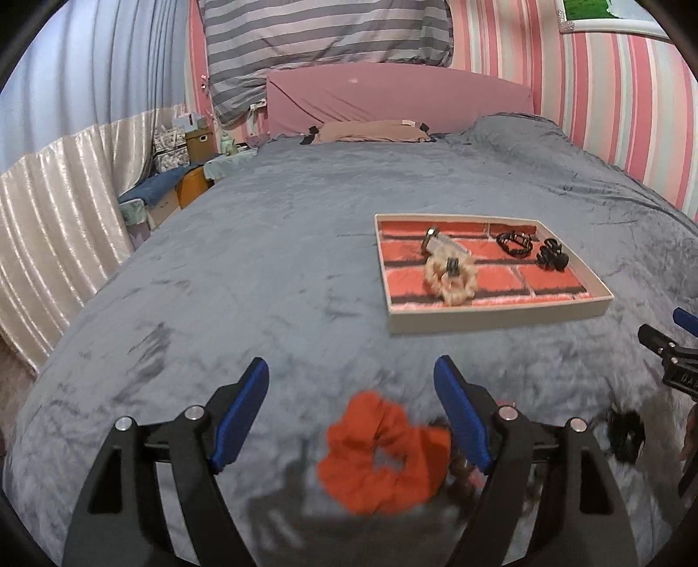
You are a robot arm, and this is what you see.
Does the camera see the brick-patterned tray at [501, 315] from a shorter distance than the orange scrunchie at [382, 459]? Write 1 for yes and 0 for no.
0
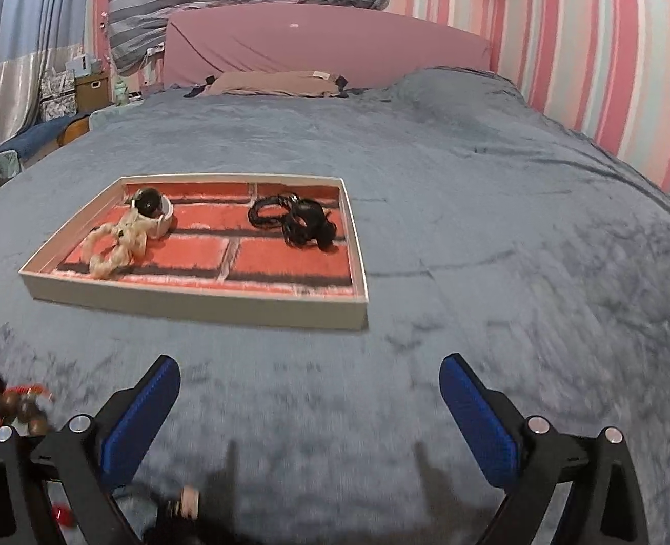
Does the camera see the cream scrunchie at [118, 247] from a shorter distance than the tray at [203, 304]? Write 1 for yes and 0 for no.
0
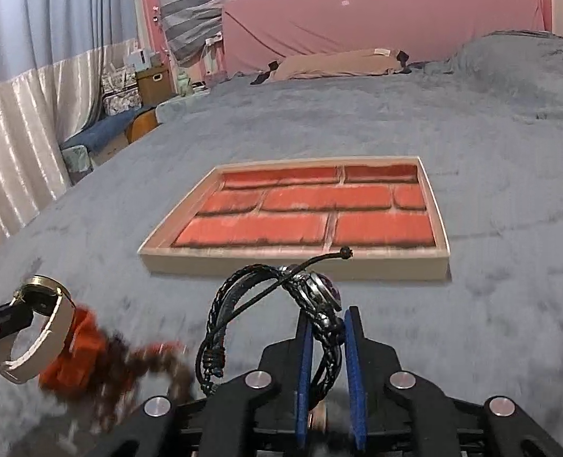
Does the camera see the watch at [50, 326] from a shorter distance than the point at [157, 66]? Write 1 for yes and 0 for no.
1
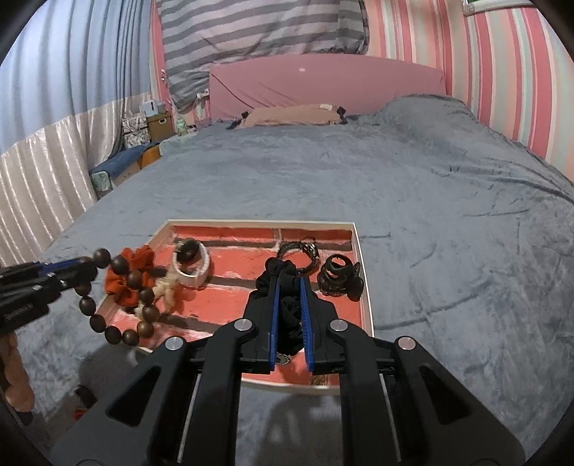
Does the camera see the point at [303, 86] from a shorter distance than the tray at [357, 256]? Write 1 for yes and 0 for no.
0
